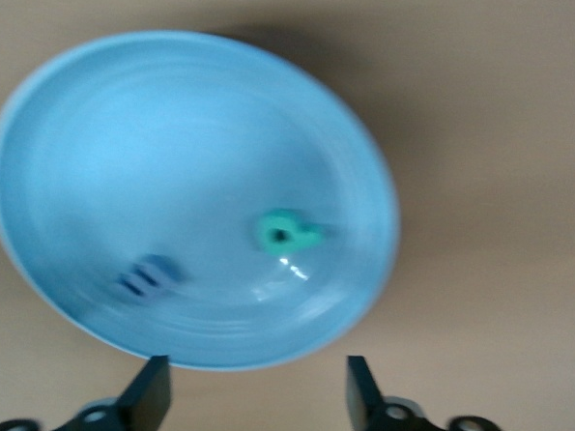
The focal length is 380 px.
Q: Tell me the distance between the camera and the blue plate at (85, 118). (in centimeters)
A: 17 cm.
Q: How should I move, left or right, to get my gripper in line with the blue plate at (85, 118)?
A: Left.
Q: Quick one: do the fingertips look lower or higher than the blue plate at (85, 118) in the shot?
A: Lower.
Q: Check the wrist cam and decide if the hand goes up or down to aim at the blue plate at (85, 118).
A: Up.
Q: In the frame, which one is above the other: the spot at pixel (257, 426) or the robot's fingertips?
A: The robot's fingertips.
